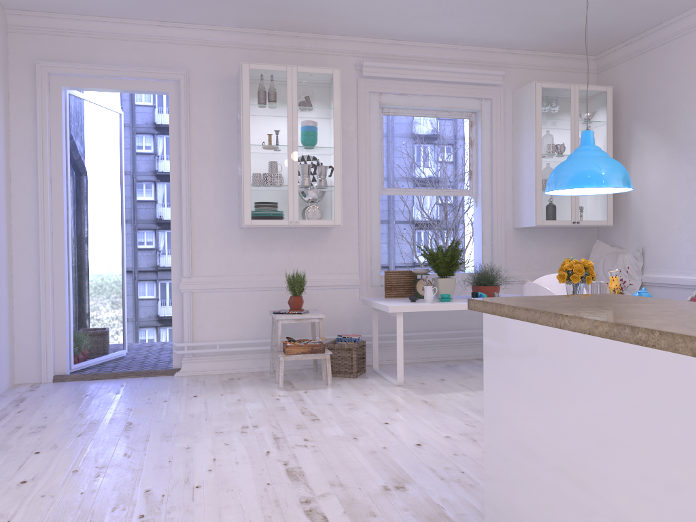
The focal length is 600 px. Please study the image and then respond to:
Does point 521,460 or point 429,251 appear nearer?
point 521,460

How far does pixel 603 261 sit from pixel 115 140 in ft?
15.8

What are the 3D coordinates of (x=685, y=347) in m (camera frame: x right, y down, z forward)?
(0.73, 0.19, 1.31)

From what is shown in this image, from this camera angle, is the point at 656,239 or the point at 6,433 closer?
the point at 6,433

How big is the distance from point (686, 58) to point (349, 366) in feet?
12.3

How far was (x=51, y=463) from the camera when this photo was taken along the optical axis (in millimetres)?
2964

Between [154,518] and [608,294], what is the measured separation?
2.01 m

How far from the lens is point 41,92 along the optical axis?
478 centimetres

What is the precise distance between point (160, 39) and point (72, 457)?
3.45 m

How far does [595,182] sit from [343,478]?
2.39m

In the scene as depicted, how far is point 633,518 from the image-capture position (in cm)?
148

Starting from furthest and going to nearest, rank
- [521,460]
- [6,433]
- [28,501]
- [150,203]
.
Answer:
[150,203] > [6,433] > [28,501] > [521,460]

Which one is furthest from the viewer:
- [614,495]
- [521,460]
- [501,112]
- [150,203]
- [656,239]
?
[150,203]

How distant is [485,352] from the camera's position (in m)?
2.22

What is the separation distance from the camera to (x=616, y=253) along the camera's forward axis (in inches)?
225

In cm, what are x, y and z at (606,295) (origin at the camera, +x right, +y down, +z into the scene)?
(104, 14, 243)

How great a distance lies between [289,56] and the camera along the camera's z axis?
17.3ft

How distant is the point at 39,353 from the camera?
4.83 m

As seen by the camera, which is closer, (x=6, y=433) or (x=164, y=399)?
(x=6, y=433)

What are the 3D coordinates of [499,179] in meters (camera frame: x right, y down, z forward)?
(1.45, -0.79, 5.79)

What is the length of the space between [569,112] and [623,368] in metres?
4.55

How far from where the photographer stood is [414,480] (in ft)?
8.85

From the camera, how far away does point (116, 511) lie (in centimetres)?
241
